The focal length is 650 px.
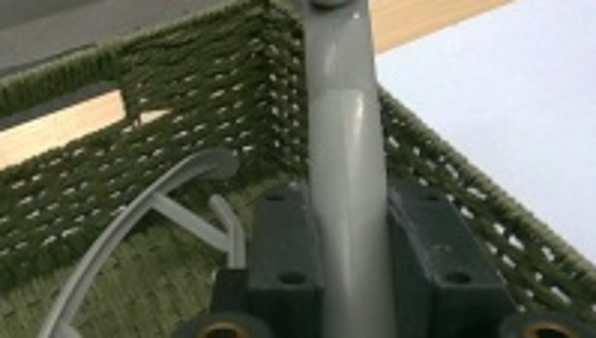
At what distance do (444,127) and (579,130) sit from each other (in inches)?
3.70

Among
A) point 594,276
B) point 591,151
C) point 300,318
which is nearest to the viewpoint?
point 300,318

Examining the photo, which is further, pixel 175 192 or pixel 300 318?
pixel 175 192

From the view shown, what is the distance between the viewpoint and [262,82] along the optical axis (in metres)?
0.386

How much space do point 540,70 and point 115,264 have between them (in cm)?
34.8

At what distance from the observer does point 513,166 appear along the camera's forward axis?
0.429 m

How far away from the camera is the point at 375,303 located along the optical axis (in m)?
0.095

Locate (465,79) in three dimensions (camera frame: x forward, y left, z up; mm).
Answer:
(497, -127, 68)

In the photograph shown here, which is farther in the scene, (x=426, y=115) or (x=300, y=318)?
(x=426, y=115)

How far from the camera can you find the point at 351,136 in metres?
0.115

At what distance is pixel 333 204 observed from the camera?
0.107 meters

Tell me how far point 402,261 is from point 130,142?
0.288 m

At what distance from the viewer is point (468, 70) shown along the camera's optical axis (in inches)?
19.80

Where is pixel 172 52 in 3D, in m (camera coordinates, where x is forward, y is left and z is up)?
(0.340, 0.066, 0.061)

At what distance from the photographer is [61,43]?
1699 millimetres

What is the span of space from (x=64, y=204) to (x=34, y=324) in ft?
0.216

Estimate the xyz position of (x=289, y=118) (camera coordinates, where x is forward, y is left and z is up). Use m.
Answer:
(0.381, 0.005, 0.029)

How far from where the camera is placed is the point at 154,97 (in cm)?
34.8

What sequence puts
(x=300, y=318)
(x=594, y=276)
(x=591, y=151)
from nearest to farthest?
(x=300, y=318) → (x=594, y=276) → (x=591, y=151)

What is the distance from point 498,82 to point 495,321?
44.3cm

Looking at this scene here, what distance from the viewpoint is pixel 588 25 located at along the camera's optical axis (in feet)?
1.801
